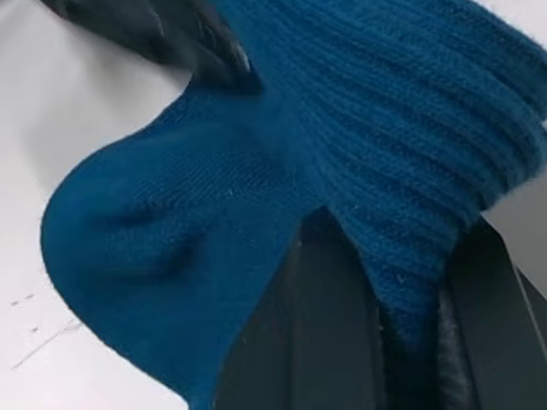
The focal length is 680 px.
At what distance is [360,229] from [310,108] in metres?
0.02

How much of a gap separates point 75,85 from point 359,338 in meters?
0.18

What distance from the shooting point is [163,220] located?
0.12m

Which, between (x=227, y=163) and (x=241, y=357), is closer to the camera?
(x=241, y=357)

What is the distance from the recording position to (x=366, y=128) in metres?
0.07

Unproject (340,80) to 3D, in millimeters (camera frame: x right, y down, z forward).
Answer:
(7, -14, 73)

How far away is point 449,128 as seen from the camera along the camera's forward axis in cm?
6.9

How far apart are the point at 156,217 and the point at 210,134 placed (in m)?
0.02

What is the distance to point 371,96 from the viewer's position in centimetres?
7.1

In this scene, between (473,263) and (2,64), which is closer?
(473,263)

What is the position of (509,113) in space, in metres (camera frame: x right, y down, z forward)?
(0.025, -0.010, 0.069)

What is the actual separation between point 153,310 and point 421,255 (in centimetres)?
6.1

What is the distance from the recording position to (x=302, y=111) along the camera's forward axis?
0.08 metres

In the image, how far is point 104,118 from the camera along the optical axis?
0.672ft

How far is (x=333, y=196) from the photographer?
0.242 ft

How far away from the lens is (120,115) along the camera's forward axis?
20.2 centimetres

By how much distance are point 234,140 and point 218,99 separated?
10 millimetres

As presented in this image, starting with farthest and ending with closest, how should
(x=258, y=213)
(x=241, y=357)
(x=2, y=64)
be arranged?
1. (x=2, y=64)
2. (x=258, y=213)
3. (x=241, y=357)

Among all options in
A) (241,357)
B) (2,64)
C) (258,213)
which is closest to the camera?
(241,357)

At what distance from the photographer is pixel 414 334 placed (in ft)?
0.23

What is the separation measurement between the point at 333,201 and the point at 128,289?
56 millimetres

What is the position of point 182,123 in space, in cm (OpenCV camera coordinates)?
(-1.7, -1.5, 12.7)

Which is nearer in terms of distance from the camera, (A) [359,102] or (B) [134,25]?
(A) [359,102]
